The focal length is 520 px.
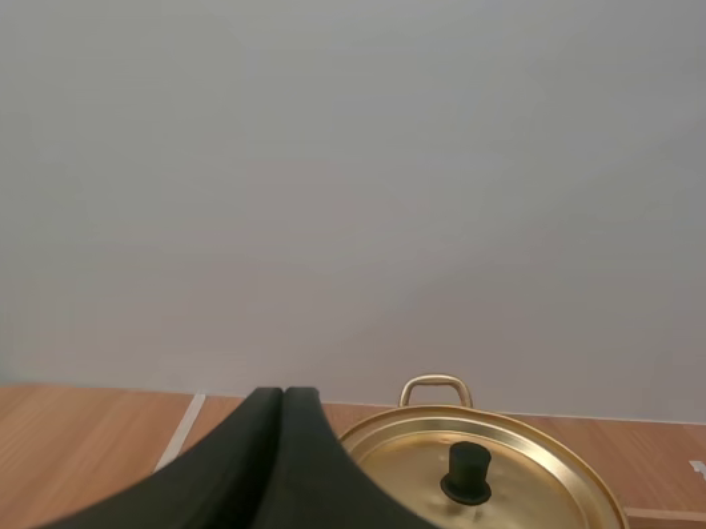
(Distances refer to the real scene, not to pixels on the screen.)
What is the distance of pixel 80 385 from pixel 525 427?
0.421 meters

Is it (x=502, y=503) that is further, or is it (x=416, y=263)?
(x=416, y=263)

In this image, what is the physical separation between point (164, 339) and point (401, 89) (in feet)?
1.019

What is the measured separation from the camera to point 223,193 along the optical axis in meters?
0.439

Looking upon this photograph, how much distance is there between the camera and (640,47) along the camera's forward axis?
1.289 ft

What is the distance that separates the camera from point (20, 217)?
0.451 m

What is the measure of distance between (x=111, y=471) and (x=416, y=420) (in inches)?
9.77

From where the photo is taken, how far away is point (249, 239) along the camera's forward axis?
0.452 m

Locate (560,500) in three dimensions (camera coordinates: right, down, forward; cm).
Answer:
(11.9, 13.6, 29.5)

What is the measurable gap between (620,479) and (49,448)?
475 mm

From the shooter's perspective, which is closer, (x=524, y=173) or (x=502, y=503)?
(x=502, y=503)

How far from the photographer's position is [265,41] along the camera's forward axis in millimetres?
397

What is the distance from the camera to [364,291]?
0.466m

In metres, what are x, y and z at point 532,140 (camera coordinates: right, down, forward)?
(0.142, -0.099, 0.418)

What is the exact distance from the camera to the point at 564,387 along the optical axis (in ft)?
1.618

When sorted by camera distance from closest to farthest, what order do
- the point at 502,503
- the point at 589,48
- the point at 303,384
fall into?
1. the point at 502,503
2. the point at 589,48
3. the point at 303,384

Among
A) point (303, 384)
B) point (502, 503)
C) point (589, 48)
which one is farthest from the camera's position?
point (303, 384)

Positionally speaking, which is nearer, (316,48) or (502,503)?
(502,503)

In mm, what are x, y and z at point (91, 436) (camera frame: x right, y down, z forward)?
(-231, 152, 444)

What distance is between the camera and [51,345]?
19.43 inches

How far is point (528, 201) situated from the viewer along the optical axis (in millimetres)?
435

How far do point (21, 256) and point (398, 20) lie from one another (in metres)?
0.386

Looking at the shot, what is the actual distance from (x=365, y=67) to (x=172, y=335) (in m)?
0.296
